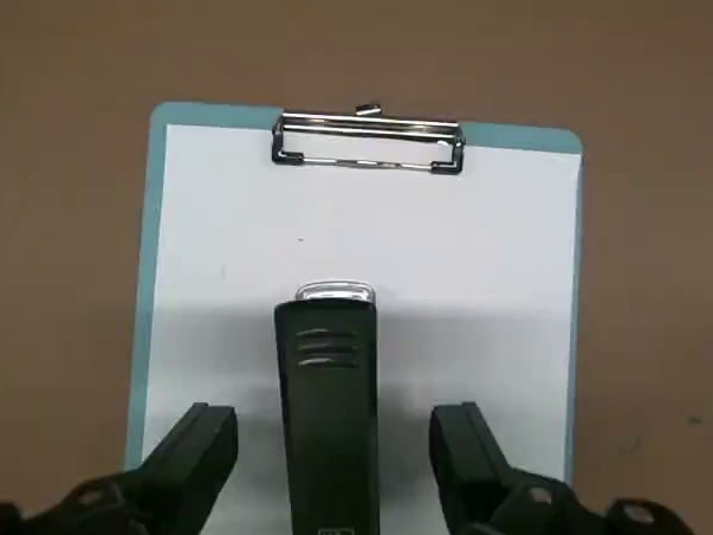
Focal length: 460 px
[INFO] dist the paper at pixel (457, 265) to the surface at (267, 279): 9.5 centimeters
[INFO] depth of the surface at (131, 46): 23.5 centimeters
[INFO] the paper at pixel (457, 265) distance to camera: 23.0 centimeters
